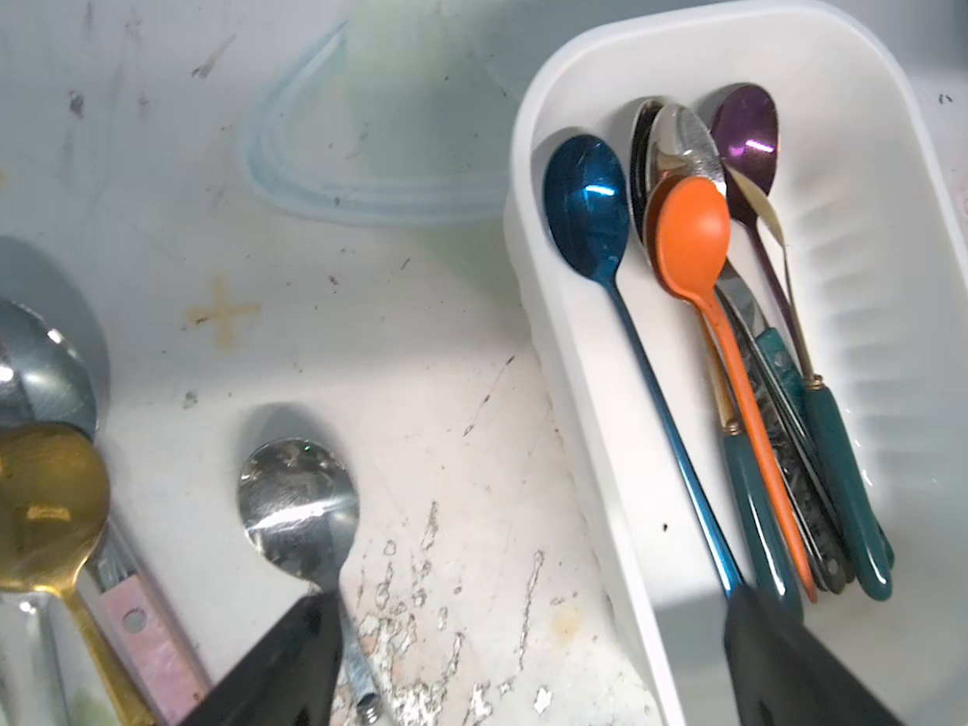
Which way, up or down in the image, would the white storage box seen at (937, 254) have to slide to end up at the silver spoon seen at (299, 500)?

down

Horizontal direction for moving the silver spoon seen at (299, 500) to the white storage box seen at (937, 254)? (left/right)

right

